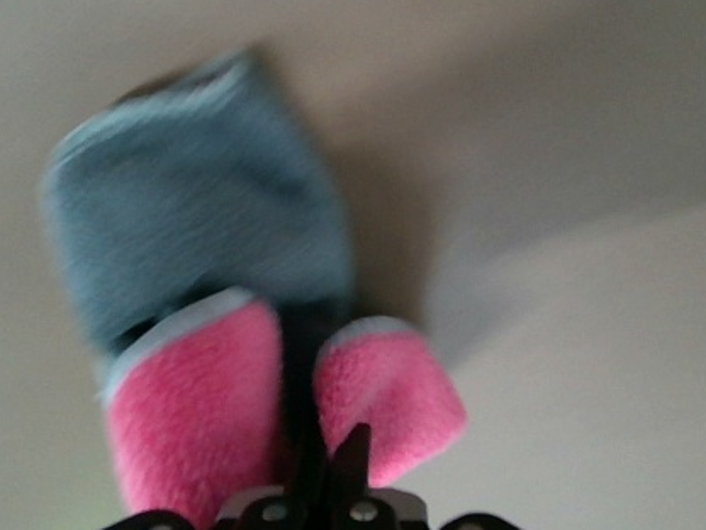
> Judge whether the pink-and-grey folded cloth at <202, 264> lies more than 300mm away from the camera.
no
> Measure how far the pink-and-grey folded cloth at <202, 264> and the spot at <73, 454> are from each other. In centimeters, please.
16.8cm
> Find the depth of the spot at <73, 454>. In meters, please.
0.306m
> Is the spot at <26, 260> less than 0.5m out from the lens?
yes
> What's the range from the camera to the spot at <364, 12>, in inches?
5.9in
